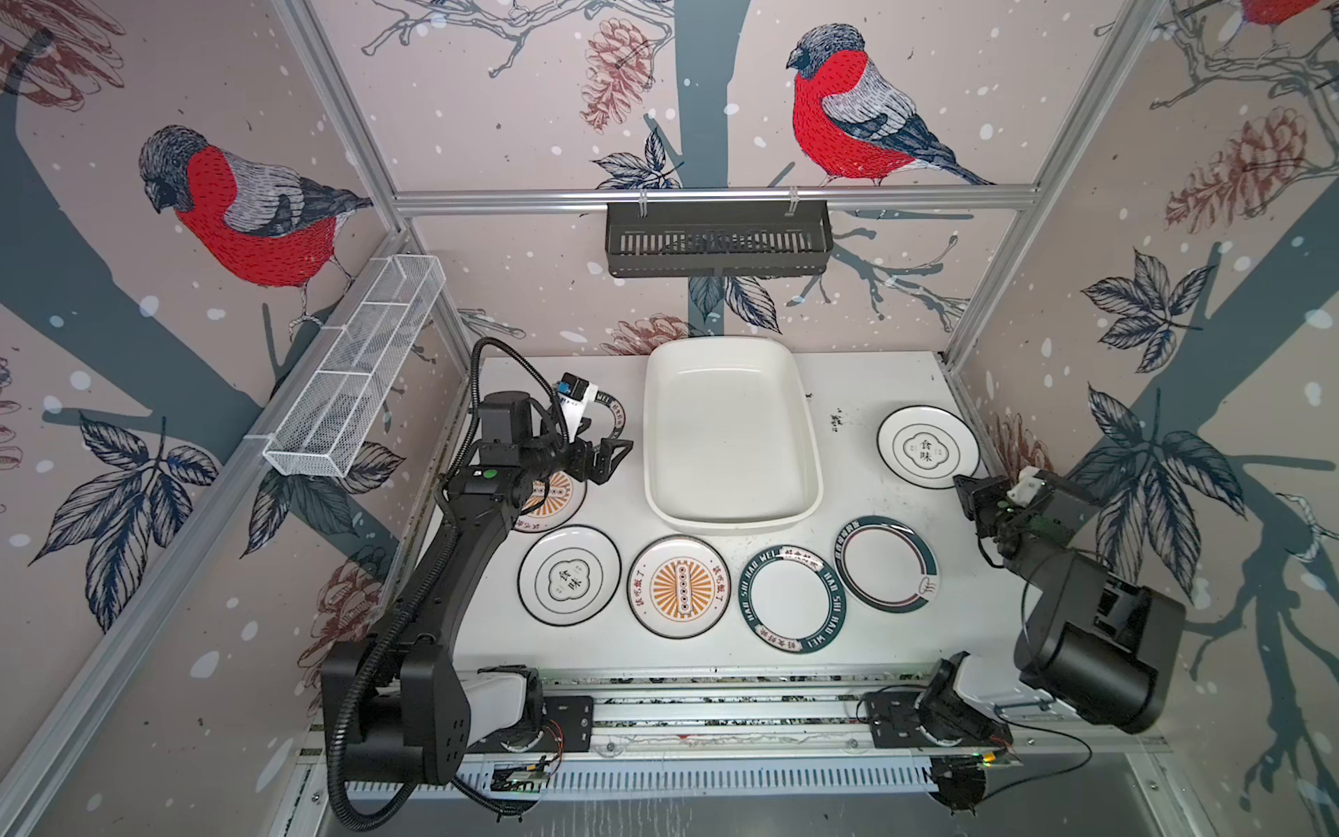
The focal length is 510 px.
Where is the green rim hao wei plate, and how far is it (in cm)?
(793, 598), 86.3 cm
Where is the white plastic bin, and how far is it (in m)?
(731, 447), 1.058 m
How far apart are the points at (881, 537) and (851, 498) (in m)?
0.094
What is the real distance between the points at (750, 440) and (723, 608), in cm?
35.4
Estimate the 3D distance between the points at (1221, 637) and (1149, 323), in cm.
41.4
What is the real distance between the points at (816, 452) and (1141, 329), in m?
0.507
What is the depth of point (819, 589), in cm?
87.3
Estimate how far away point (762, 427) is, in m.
1.092
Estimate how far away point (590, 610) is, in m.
0.848
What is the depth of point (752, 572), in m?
0.885
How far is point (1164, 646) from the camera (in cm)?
43.7
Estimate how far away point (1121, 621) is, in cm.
47.9
